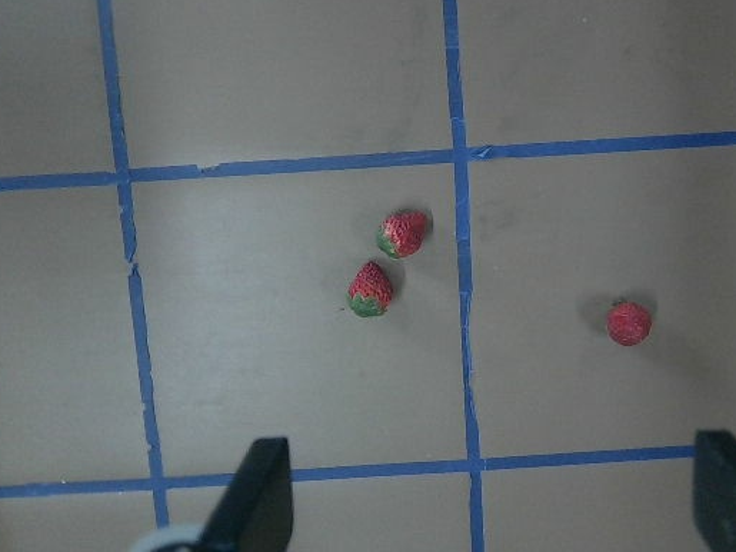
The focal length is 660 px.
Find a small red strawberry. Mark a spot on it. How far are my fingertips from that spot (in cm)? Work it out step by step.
Where the fingertips would meet: at (488, 450), depth ≈ 16.0 cm
Small red strawberry: at (370, 291), depth ≈ 46.3 cm
Ahead = object depth - fingertip depth = 46.3 - 16.0 = 30.3 cm
Right of the fingertips ≈ -5.9 cm
Down from the fingertips ≈ -0.2 cm
Straight-line distance = √(ahead² + right² + down²) = √(30.3² + (-5.9)² + (-0.2)²) = 30.9 cm
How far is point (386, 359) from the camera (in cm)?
49.8
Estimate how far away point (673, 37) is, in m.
0.472
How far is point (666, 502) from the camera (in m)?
0.515
